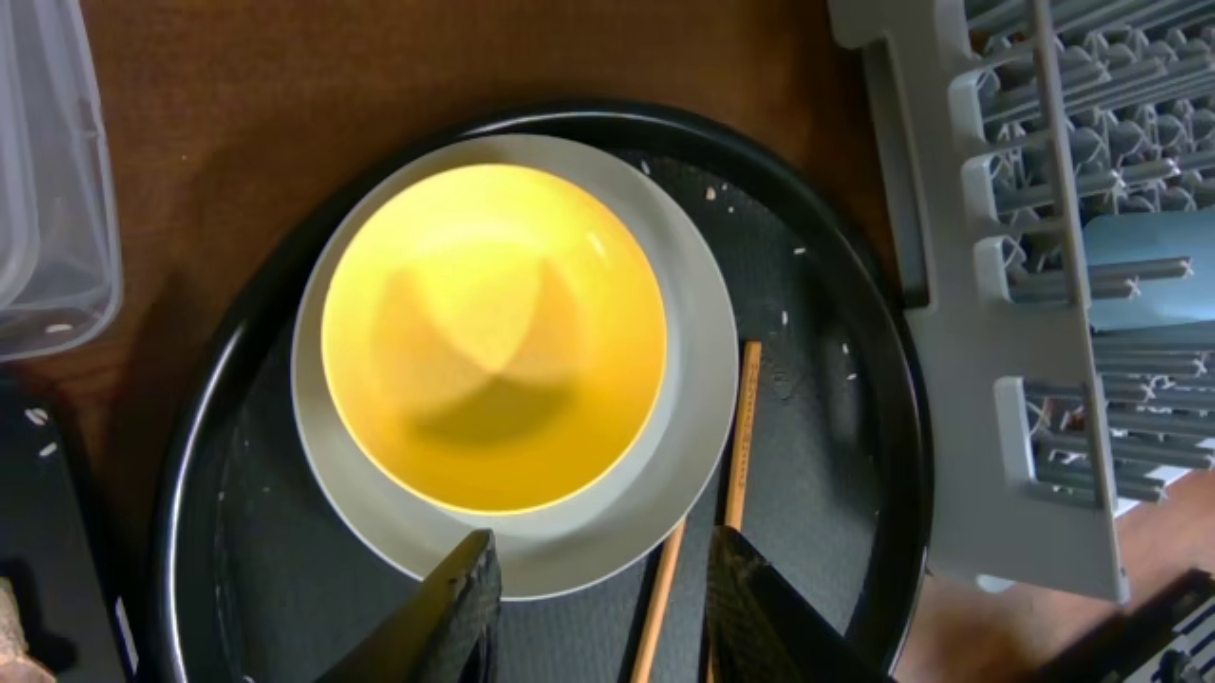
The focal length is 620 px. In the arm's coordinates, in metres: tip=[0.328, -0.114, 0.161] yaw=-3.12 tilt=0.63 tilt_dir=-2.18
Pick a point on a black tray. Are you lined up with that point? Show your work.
Black tray: at (276, 590)
Spot straight below the gripper: (443, 441)
Error right in the image ≈ -0.058 m
Error up in the image ≈ -0.055 m
Image right, in the arm's axes = (cos(yaw), sin(yaw)) = (cos(-3.12), sin(-3.12)) = (-1.000, -0.022)
Image up, in the arm's axes = (-sin(yaw), cos(yaw)) = (0.022, -1.000)
Move = error right × image right + error up × image up = -0.058 × (-1.000, -0.022) + (-0.055) × (0.022, -1.000) = (0.057, 0.056) m
Target = tip + move = (0.328, -0.114) + (0.057, 0.056) = (0.385, -0.058) m
Length of the move = √(0.057² + 0.056²) = 0.080 m
Lined up (within 0.02 m)? 0.080 ≥ 0.02, so no
